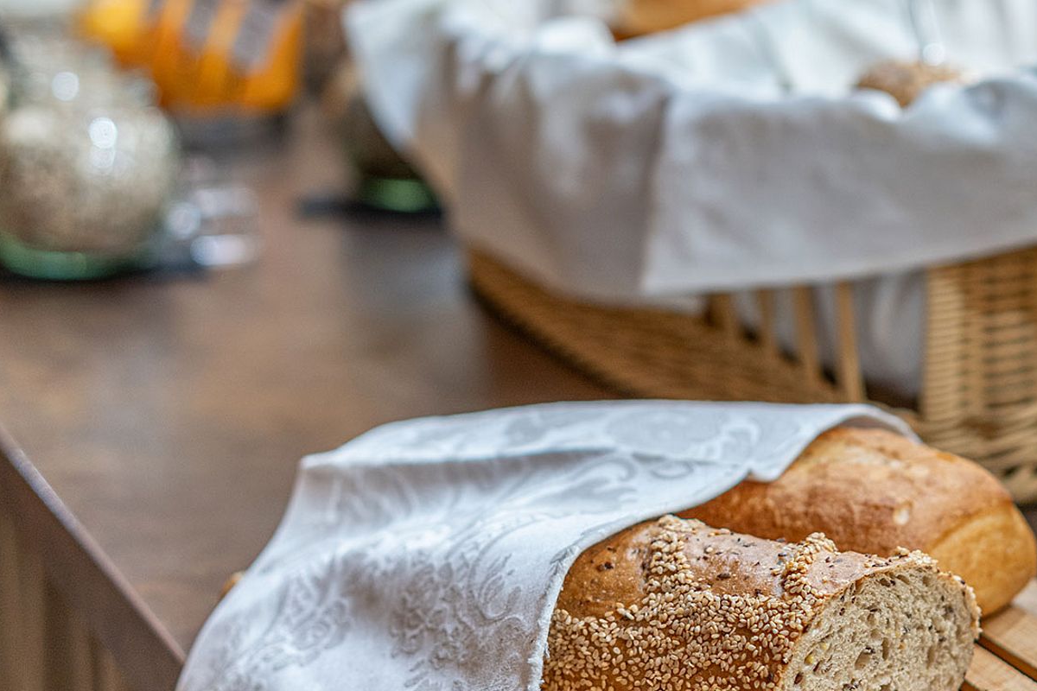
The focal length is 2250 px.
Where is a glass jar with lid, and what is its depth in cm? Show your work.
Position in the image: (71, 166)
Edge pixels: (67, 41), (75, 277)
Apparent span = √((75 - 67)² + (277 - 41)²) = 236 px
Real span ≈ 14.4 cm
Distance = focal length × real span / apparent span = 2250 × 14.4 / 236 = 137.3 cm
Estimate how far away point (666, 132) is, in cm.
102.7
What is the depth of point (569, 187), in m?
1.094
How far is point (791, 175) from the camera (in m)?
1.003
